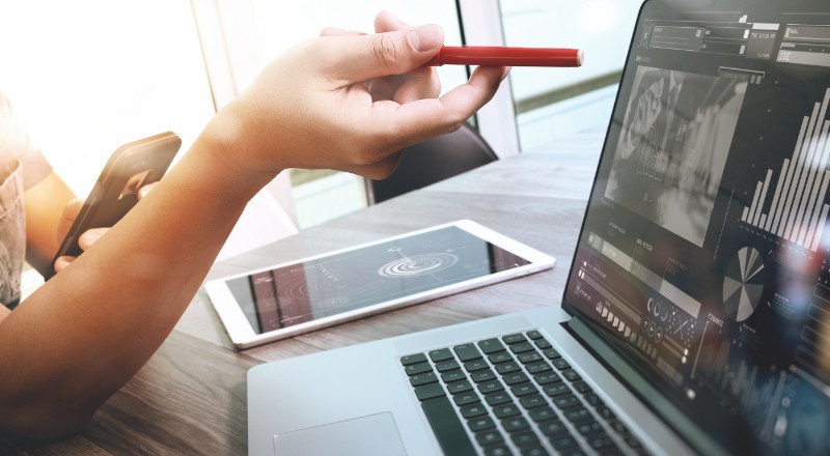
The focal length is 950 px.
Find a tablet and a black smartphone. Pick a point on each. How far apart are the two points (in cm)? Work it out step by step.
Tablet: pixel (366, 279), depth ≈ 63.1 cm
Black smartphone: pixel (120, 186), depth ≈ 65.6 cm
Offset in the image plane ≈ 18.3 cm
Depth offset = 65.6 − 63.1 = 2.5 cm
Total distance = √(offset in the image plane² + depth offset²) = √(18.3² + 2.5²) = 18.5 cm
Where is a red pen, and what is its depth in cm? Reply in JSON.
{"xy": [505, 56], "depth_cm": 46.7}
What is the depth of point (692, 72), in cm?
44.9
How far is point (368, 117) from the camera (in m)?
0.463
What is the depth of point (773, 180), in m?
0.394
